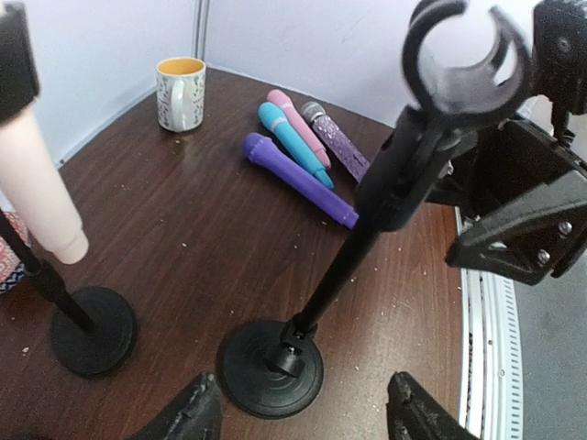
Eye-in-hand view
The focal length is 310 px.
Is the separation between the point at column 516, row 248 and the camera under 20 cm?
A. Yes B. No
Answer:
A
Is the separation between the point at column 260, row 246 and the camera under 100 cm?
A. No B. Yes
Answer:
B
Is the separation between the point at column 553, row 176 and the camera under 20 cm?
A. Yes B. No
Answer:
A
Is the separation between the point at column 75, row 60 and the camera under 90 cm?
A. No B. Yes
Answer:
B
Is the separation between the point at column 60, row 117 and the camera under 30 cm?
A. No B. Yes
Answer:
A
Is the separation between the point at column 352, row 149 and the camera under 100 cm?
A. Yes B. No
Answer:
A
